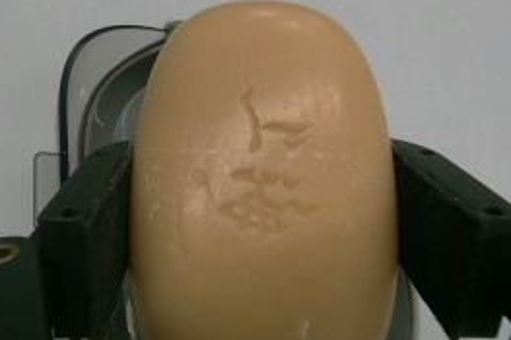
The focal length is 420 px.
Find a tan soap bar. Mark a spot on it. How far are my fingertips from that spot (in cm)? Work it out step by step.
Where the fingertips would meet: at (249, 173), depth: about 11.4 cm
Tan soap bar: at (263, 195), depth: about 7.7 cm
Ahead = object depth - fingertip depth = 7.7 - 11.4 = -3.7 cm
Right of the fingertips: about -0.1 cm
Down from the fingertips: about 0.2 cm
Straight-line distance = sqrt(ahead^2 + right^2 + down^2) = sqrt((-3.7)^2 + (-0.1)^2 + 0.2^2) = 3.7 cm
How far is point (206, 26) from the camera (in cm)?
9.3
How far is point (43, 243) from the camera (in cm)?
6.8
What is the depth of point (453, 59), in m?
0.205
